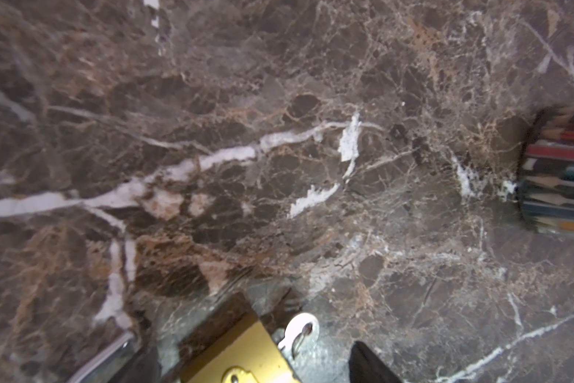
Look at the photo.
how much do we shift the wrist sideways to center the fingers on the brass padlock located at 245,380
Reply in plain English.
Looks like 2mm to the left.
Distance of the brass padlock located at 245,380 from the lens? Reply in plain English.
100mm.
Work out whether, in its camera frame, the gripper shifts up or down to point straight at the brass padlock located at 245,380. Reply in plain English.
Looks like down.
